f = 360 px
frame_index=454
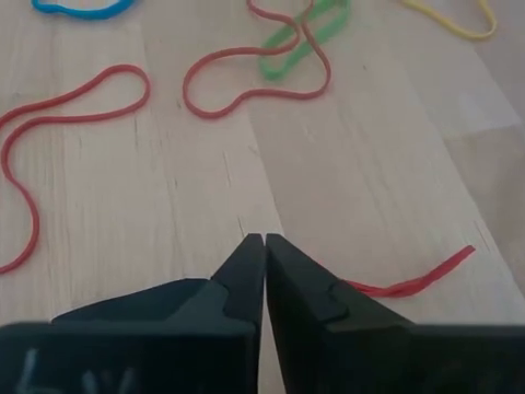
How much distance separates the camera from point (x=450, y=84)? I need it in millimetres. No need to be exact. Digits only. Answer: 208
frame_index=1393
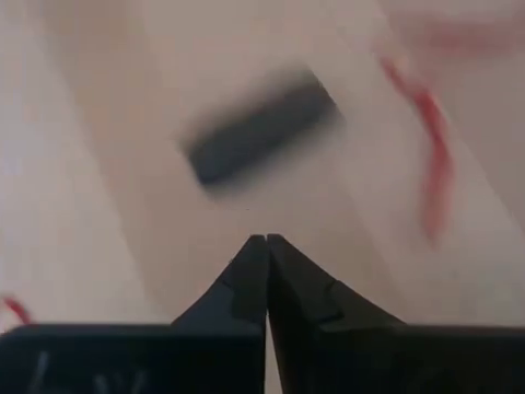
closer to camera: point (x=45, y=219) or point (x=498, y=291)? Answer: point (x=498, y=291)
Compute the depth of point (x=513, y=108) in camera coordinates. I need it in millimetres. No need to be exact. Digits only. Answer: 138
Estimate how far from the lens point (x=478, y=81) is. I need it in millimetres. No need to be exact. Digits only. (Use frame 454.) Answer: 212
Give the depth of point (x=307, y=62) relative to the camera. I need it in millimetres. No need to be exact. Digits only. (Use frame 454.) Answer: 205
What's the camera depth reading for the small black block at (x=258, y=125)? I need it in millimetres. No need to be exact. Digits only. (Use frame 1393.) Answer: 150
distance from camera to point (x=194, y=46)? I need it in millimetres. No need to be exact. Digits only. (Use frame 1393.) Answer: 159
